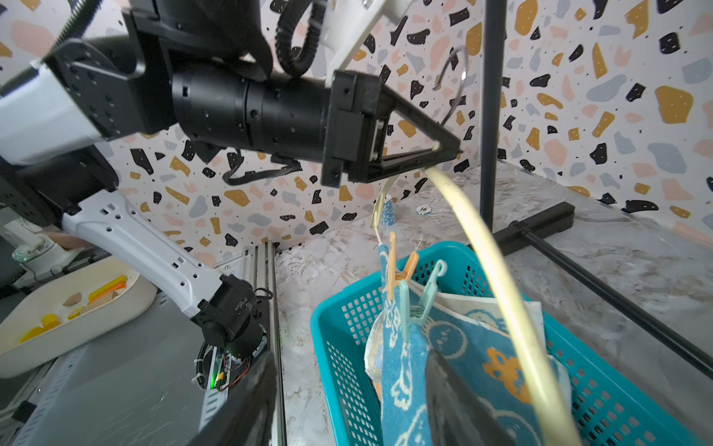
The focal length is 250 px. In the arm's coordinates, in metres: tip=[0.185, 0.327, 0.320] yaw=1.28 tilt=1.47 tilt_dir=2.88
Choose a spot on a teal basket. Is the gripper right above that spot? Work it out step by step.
Teal basket: at (617, 415)
Going straight down, the gripper lands: below the image
Offset right in the image ≈ 0.196 m
Offset up in the image ≈ 0.052 m
Image right, in the arm's axes = (cos(yaw), sin(yaw)) = (cos(1.28), sin(1.28)) = (0.287, 0.958)
Image up, in the arm's axes = (-sin(yaw), cos(yaw)) = (-0.958, 0.287)
Move = offset right * image right + offset up * image up = 0.196 * (0.287, 0.958) + 0.052 * (-0.958, 0.287) = (0.006, 0.203) m
Goal = tip + move = (0.185, 0.327) + (0.006, 0.203) = (0.191, 0.530) m
Length of the move = sqrt(0.006^2 + 0.203^2) = 0.203 m
Lined up (within 0.02 m)? 0.203 >= 0.02, so no
